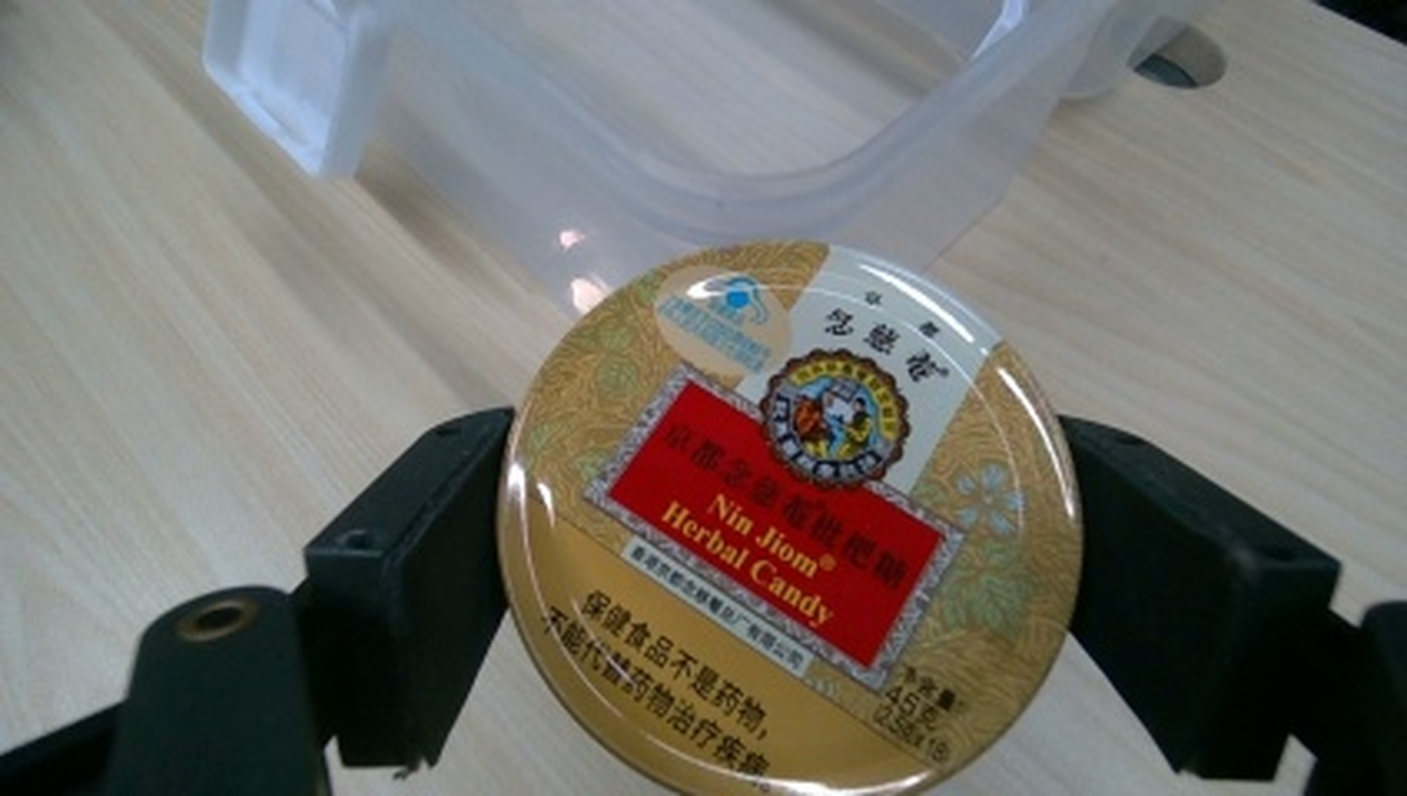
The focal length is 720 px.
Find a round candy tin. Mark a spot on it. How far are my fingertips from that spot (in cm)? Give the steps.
Where the fingertips would meet: at (759, 439), depth ≈ 11.2 cm
Round candy tin: at (788, 519), depth ≈ 7.9 cm
Forward = object depth − fingertip depth = 7.9 − 11.2 = -3.3 cm
Right of the fingertips ≈ 0.1 cm
Down from the fingertips ≈ 0.7 cm
Distance = √(forward² + right² + down²) = √((-3.3)² + 0.1² + 0.7²) = 3.4 cm
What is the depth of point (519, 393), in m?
0.231
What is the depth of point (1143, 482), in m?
0.076
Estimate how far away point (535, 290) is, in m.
0.250
